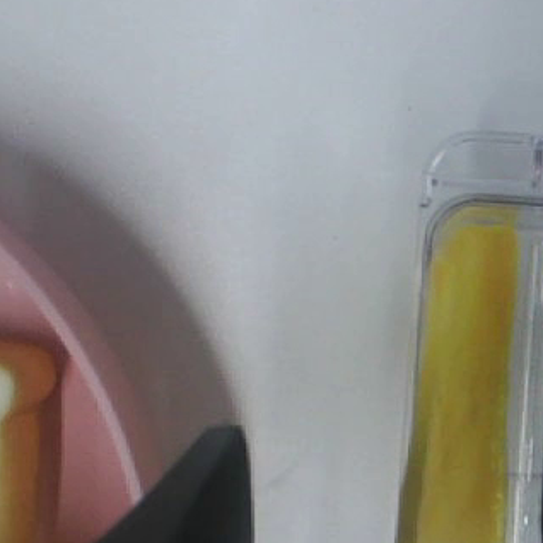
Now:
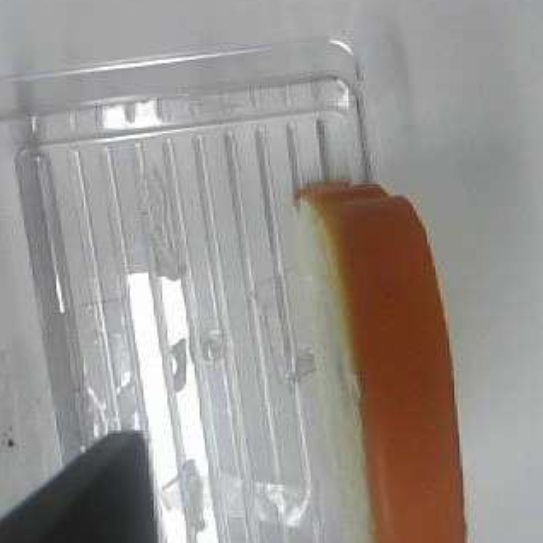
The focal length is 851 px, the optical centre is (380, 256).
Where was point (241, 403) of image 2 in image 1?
out of view
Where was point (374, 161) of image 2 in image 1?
out of view
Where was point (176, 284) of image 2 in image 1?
out of view
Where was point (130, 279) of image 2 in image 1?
out of view
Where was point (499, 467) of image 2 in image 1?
out of view
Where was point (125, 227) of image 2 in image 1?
out of view
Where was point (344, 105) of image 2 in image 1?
out of view
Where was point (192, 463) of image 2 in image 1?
out of view
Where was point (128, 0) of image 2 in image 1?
out of view
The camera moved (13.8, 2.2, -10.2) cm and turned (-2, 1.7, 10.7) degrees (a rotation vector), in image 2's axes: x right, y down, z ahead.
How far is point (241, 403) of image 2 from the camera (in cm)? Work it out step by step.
In image 1: out of view, so can't triangulate
Depth by eye: about 30.7 cm
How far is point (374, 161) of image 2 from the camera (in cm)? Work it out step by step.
In image 1: out of view, so can't triangulate
Depth by eye: about 30.2 cm
